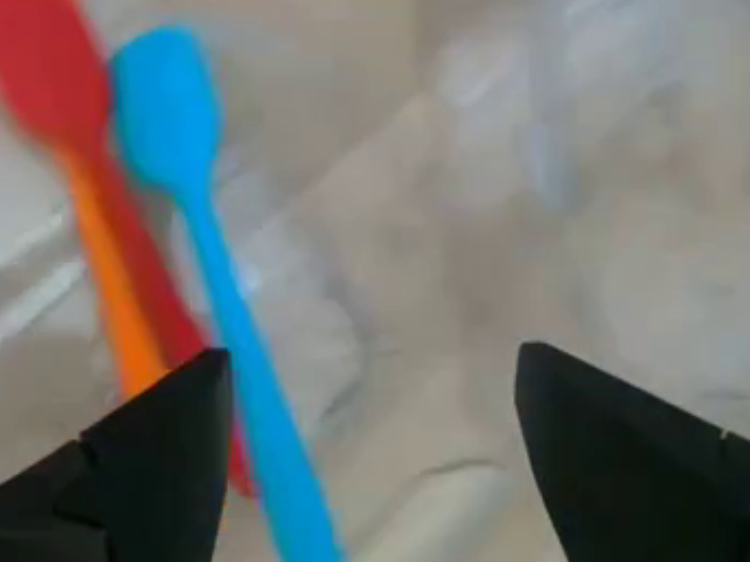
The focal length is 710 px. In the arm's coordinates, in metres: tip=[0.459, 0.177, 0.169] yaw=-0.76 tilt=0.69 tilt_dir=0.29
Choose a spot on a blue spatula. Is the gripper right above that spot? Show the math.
Blue spatula: at (200, 239)
Spot straight below the gripper: (162, 395)
Error right in the picture ~ 0.001 m
Error up in the picture ~ 0.049 m
Picture right, in the arm's axes = (cos(yaw), sin(yaw)) = (cos(-0.76), sin(-0.76)) = (0.725, -0.689)
Picture up, in the arm's axes = (-sin(yaw), cos(yaw)) = (0.689, 0.725)
Move = error right * picture right + error up * picture up = 0.001 * (0.725, -0.689) + 0.049 * (0.689, 0.725) = (0.034, 0.035) m
New position = tip + move = (0.459, 0.177) + (0.034, 0.035) = (0.493, 0.212) m
Distance to move = sqrt(0.034**2 + 0.035**2) = 0.049 m
Lined up (within 0.02 m)? 0.049 >= 0.02, so no
